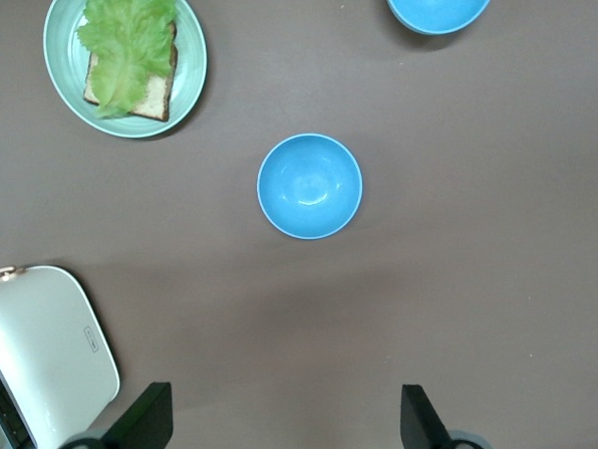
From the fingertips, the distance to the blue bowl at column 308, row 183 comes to 0.404 metres.
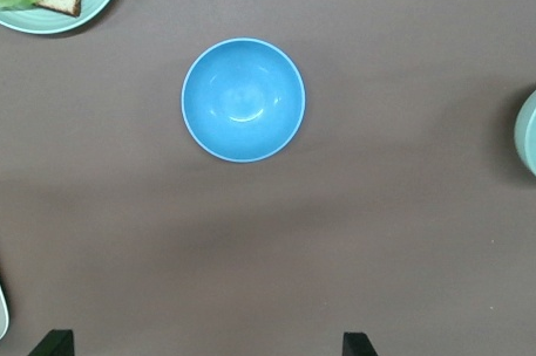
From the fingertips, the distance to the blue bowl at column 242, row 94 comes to 0.401 metres.
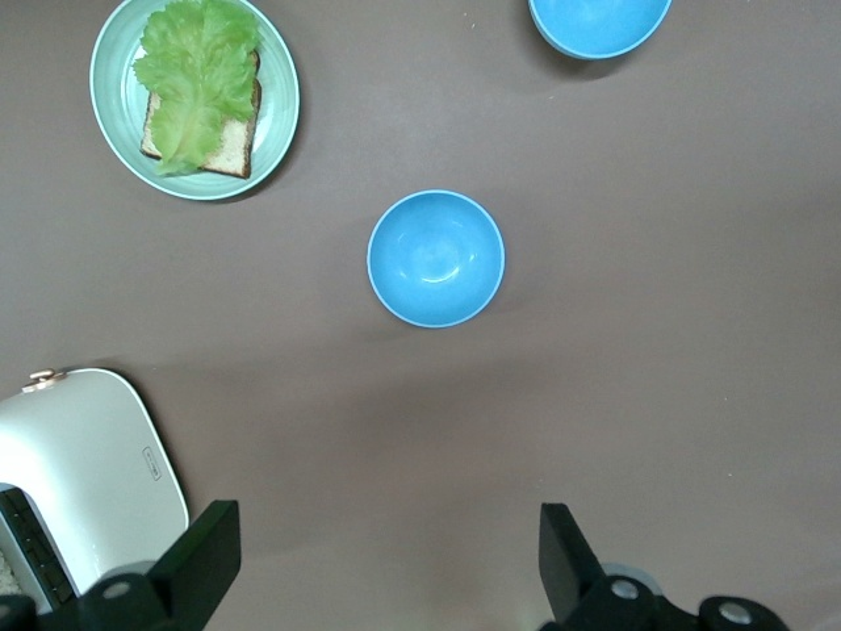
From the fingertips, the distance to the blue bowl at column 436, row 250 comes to 0.400 metres.
